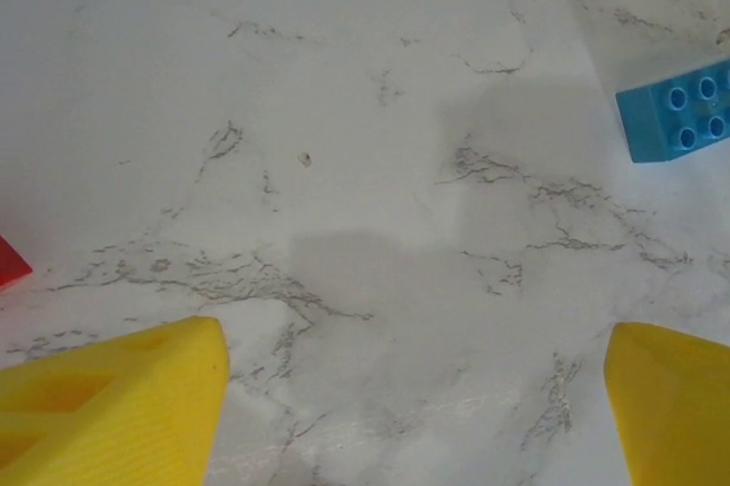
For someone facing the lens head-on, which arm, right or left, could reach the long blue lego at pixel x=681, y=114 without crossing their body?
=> left
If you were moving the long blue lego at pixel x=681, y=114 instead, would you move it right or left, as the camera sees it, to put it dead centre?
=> left
